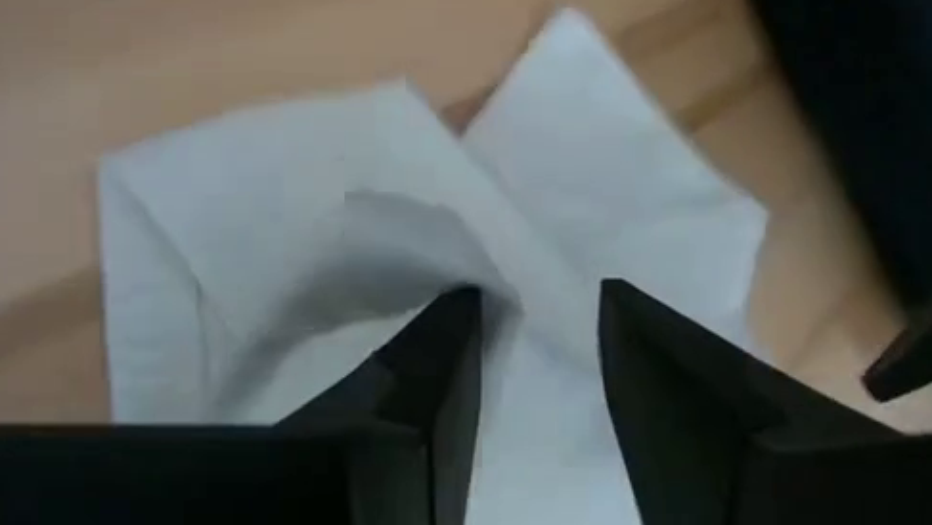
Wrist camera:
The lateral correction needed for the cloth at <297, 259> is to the left.
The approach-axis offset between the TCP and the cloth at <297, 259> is 0.061 m.
